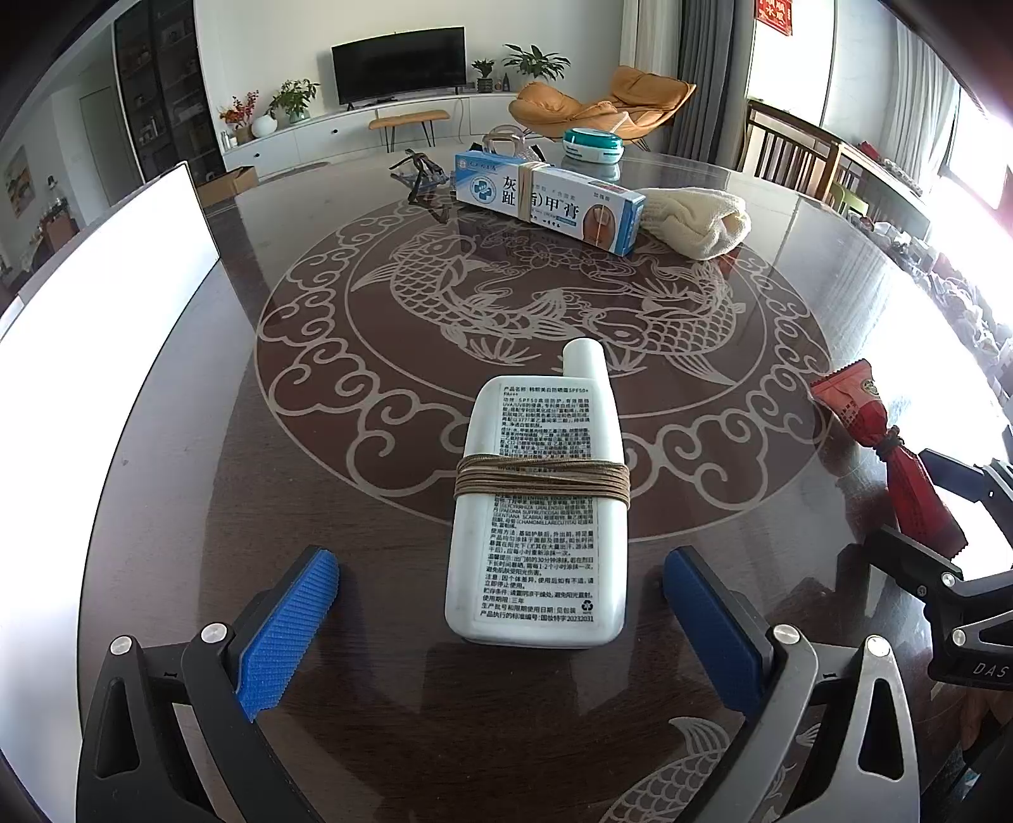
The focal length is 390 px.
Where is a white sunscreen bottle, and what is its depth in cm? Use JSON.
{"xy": [538, 513], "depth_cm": 10.4}
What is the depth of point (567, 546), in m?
0.098
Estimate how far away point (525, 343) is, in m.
0.170
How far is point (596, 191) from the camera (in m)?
0.193
